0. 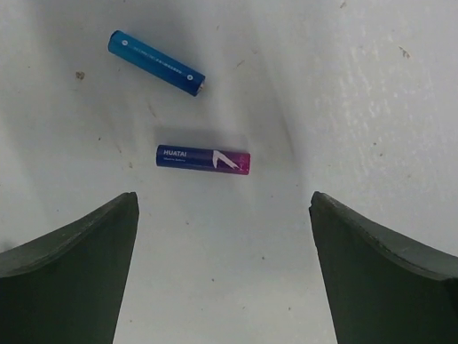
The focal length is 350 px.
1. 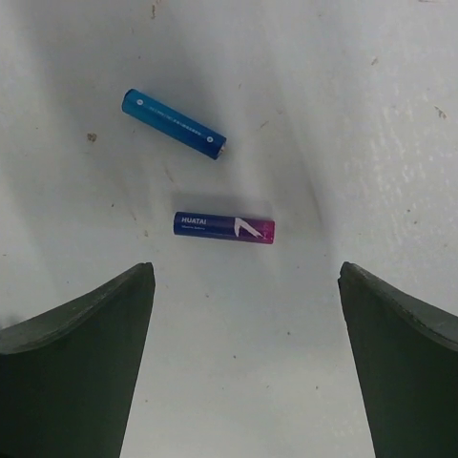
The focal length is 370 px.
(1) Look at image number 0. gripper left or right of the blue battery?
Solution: right
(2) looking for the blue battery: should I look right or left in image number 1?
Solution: left
